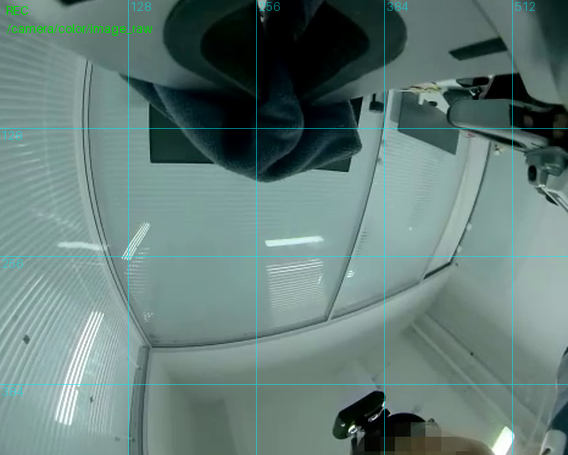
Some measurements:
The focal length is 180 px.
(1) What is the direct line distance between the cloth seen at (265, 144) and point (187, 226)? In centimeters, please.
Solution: 72.9
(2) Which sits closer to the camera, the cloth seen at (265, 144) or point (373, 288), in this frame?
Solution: cloth seen at (265, 144)
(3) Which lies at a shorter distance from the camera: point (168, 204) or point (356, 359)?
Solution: point (168, 204)
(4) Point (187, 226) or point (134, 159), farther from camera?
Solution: point (187, 226)
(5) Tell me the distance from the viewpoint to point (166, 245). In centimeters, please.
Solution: 70.6
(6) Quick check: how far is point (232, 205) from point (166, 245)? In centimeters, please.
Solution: 33.5
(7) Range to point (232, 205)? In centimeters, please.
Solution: 72.5
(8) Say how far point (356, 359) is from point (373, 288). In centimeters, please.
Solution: 149.9
